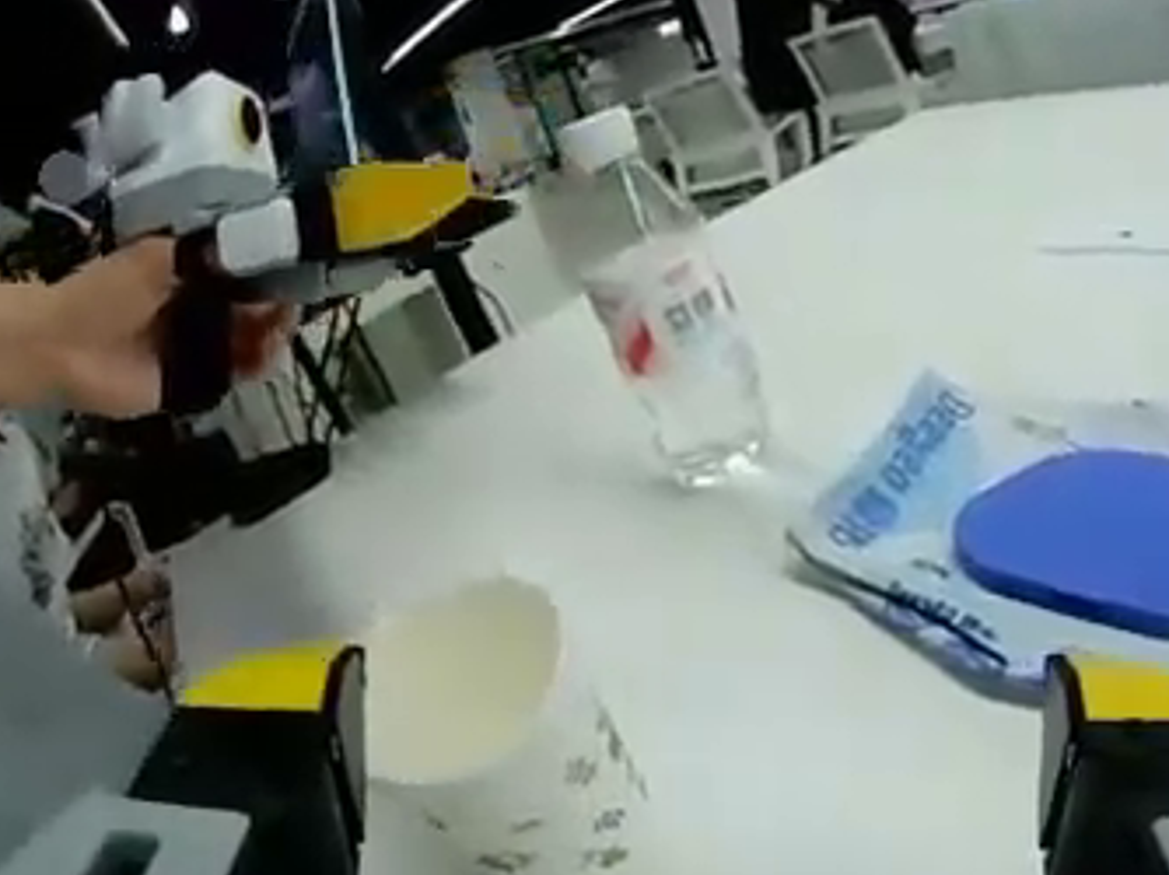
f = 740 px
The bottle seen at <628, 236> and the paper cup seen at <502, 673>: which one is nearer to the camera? The paper cup is closest.
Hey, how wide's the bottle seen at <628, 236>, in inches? The bottle seen at <628, 236>: about 2.1 in.
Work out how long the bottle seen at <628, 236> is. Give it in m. Looks like 0.171 m.
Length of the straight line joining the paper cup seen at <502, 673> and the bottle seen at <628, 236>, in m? approx 0.183 m
